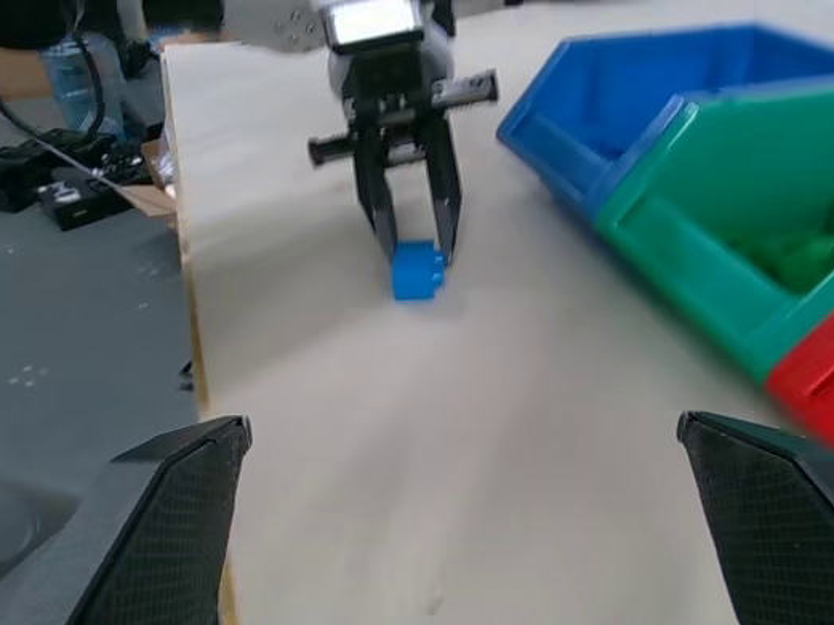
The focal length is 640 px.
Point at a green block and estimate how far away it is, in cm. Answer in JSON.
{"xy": [732, 255], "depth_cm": 23.6}
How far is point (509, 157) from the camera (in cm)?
41.0
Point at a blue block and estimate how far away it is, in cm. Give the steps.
Position in the image: (417, 268)
Endpoints: (391, 270), (444, 270)
Size in the image = 444 - 391 = 53 px
Physical size ~ 2.5 cm
Distance = focal length * physical size / size in the image = 640 * 2.5 / 53 = 30.2 cm
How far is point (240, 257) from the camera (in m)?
0.328
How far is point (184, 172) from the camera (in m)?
0.407
